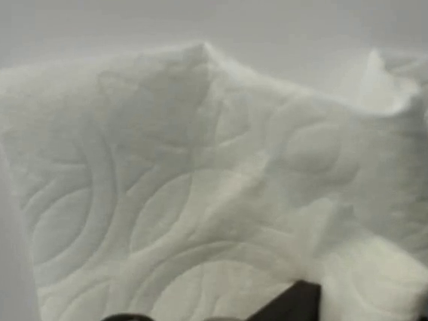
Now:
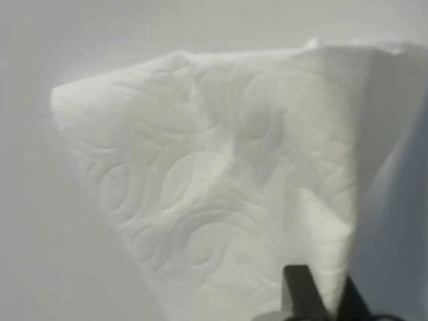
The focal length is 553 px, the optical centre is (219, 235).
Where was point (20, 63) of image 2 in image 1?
out of view
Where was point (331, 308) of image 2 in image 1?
on the gripper
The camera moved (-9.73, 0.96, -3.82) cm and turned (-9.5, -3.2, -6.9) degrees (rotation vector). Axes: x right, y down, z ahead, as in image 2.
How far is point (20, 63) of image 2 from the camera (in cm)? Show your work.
In image 1: out of view, so can't triangulate
Depth ≈ 19.0 cm
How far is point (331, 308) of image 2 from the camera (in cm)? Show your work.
In image 1: it moves with the camera, so can't triangulate
Depth ≈ 14.4 cm
